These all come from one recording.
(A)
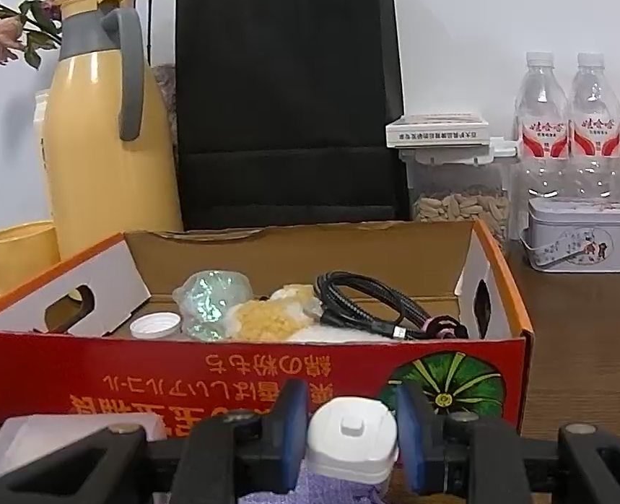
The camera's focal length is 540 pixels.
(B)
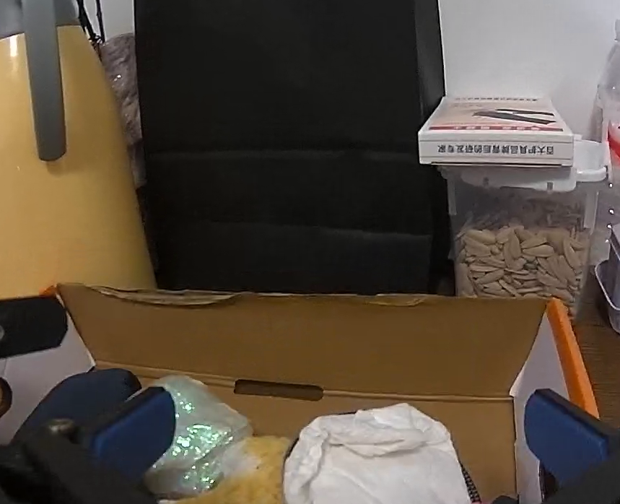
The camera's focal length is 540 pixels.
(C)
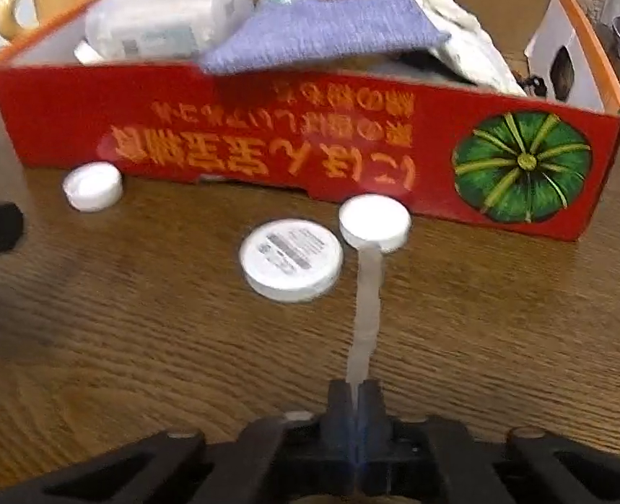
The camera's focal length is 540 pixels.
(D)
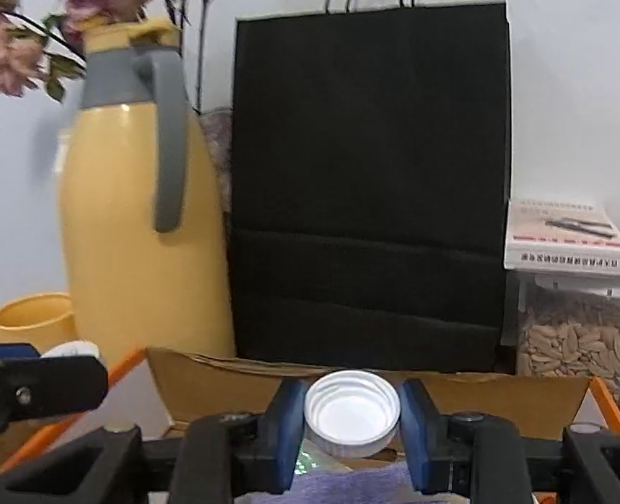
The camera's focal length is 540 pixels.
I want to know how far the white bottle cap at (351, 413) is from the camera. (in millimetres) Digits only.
115
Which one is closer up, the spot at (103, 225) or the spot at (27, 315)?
spot at (103, 225)
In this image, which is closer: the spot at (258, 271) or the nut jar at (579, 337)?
nut jar at (579, 337)
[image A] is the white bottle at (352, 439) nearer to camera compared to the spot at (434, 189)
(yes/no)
Yes.
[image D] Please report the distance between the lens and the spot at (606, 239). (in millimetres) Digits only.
360
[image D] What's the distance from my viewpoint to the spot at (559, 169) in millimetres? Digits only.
483
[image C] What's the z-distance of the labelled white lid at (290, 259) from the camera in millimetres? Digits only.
216
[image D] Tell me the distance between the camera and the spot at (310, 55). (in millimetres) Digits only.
450
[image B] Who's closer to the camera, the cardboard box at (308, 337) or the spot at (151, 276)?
cardboard box at (308, 337)
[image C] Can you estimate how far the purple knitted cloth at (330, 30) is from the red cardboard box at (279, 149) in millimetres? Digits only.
59
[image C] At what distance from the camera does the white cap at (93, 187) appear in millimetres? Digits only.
261
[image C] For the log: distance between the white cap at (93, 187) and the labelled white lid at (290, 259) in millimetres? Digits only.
119
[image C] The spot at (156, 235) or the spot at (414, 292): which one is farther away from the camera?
spot at (156, 235)
